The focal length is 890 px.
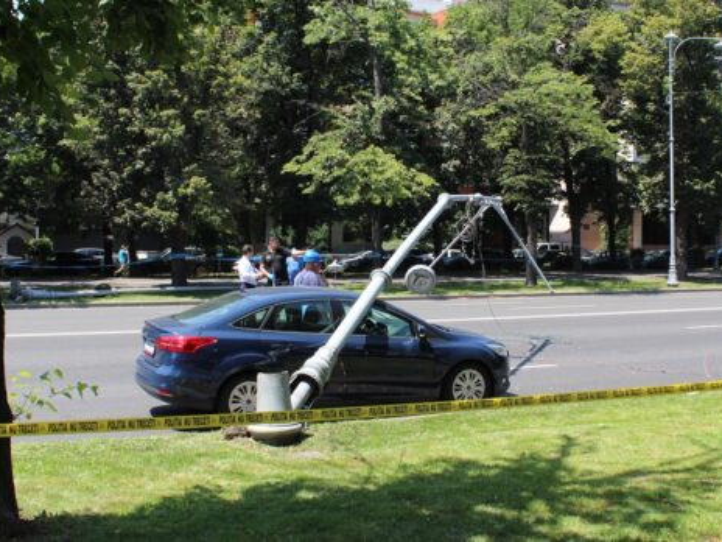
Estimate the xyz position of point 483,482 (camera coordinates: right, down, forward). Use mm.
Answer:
(834, 1438, 6083)

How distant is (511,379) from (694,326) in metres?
8.69

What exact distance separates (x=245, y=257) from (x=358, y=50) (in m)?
17.9

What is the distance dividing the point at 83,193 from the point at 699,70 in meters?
25.3

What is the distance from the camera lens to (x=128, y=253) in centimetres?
4275

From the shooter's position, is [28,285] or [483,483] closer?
[483,483]

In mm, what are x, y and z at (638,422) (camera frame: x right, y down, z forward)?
(2641, 1442, 8451)

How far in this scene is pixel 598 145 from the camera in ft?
116

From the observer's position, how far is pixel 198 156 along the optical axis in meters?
29.8

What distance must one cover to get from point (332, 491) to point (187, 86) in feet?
82.9

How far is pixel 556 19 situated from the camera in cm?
3919

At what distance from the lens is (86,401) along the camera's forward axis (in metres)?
10.2

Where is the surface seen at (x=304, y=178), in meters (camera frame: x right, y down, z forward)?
(-2.36, -3.86, 37.33)

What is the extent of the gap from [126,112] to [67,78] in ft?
82.6

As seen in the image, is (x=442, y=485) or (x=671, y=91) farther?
(x=671, y=91)

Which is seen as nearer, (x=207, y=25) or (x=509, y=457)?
(x=207, y=25)

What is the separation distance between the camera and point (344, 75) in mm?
36332

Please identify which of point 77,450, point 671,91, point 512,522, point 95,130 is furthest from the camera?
point 671,91

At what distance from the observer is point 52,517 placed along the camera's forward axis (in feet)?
16.6

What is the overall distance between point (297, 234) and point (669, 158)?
1767 cm

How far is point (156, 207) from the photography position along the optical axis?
2852 centimetres

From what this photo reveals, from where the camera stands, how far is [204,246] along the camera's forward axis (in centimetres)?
4428

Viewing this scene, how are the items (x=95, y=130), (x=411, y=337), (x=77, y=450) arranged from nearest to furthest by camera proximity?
(x=77, y=450) → (x=411, y=337) → (x=95, y=130)
